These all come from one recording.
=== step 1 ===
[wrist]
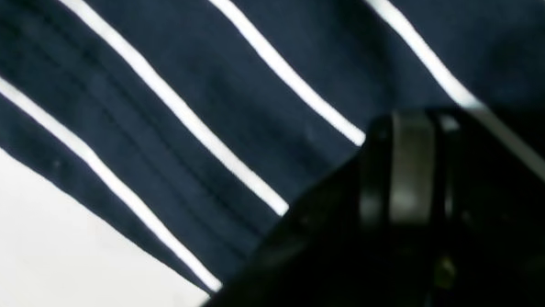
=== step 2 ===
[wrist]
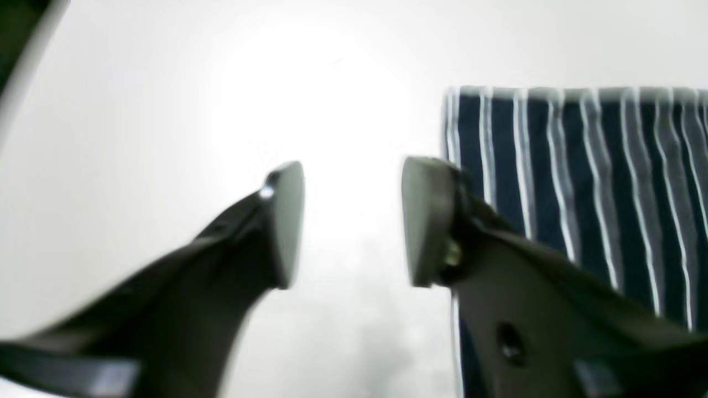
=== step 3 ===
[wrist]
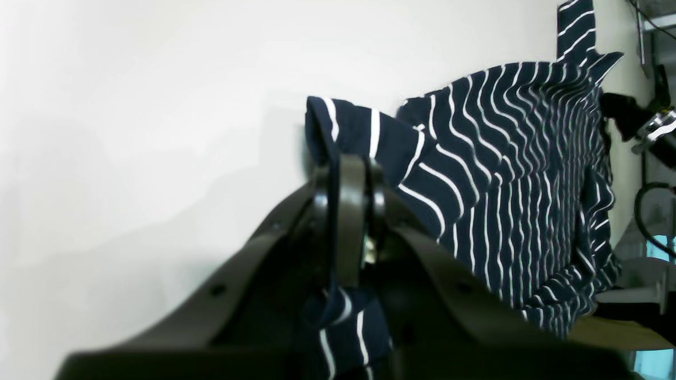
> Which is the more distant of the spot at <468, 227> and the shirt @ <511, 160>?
shirt @ <511, 160>
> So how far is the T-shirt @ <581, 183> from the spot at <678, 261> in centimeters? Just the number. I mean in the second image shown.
7.5
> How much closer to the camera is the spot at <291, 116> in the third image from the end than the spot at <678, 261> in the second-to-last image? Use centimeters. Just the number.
5.9
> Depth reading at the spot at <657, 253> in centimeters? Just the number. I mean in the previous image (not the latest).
19.4
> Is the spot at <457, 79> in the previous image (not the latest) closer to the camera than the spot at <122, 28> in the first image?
no
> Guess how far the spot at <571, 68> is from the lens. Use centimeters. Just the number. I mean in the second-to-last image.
24.3
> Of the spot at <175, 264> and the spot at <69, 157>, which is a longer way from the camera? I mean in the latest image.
spot at <175, 264>
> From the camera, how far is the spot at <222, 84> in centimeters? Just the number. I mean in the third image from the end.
13.7
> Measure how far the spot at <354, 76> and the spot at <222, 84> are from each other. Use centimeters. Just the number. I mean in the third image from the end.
3.5
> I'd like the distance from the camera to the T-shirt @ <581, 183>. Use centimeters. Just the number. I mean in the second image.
21.3
